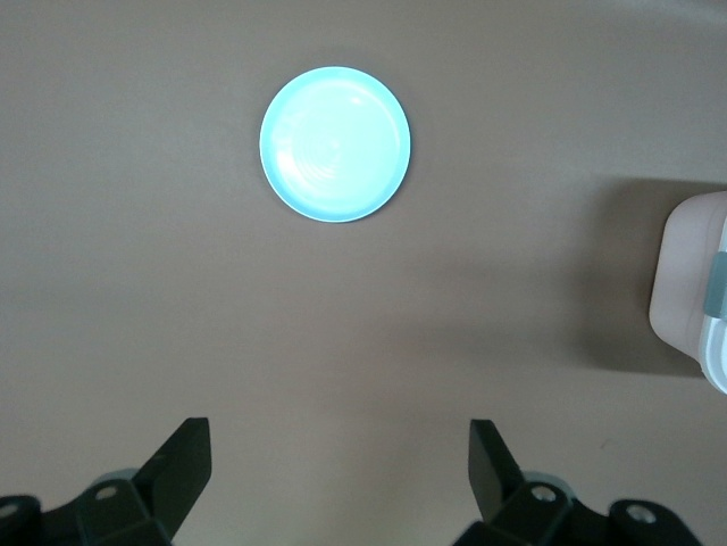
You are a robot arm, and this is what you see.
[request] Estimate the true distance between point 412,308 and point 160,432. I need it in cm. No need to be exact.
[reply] Approximately 40 cm.
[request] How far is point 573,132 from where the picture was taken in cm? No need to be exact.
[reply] Approximately 55 cm.
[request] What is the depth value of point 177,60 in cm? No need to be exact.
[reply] Approximately 54 cm.
